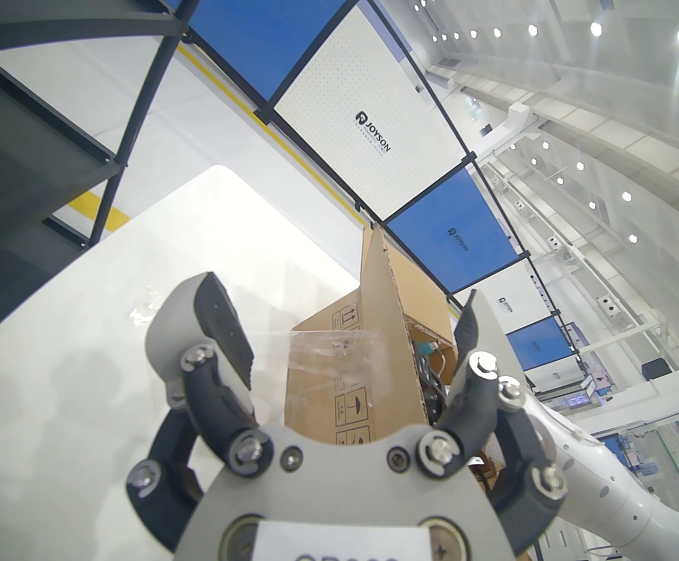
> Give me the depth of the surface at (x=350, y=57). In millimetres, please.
1843 millimetres.
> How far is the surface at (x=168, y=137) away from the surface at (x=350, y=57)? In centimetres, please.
145.8 centimetres.
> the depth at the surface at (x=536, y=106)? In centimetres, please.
461.8 centimetres.
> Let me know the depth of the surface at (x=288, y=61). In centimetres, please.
188.1 centimetres.
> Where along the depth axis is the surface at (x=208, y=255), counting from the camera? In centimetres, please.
39.6 centimetres.
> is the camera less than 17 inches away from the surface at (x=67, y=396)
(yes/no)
Yes.
